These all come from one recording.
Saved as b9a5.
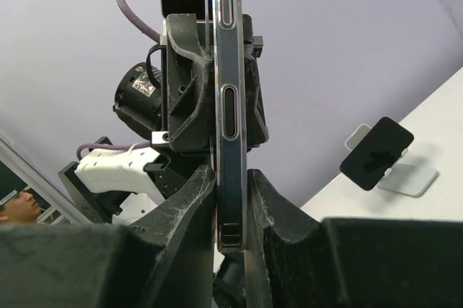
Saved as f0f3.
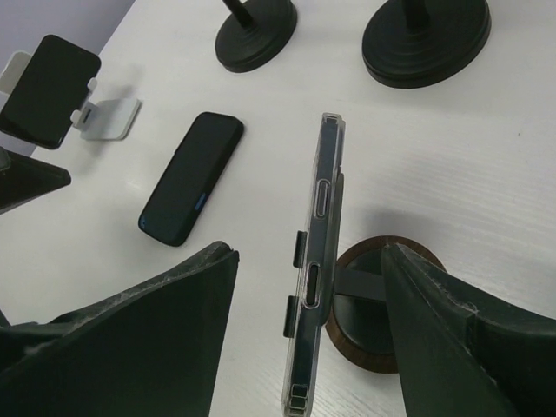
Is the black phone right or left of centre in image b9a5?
Right
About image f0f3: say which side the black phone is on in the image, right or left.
Left
